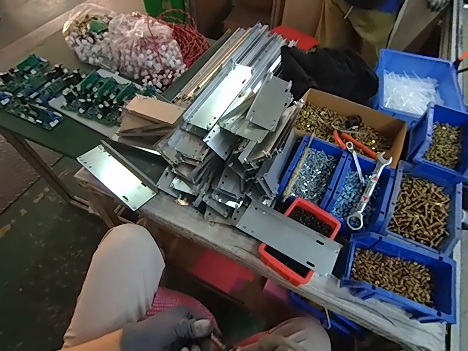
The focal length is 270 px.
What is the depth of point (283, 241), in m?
0.489
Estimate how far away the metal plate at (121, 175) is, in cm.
57.6
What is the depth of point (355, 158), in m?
0.581
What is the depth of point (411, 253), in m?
0.437
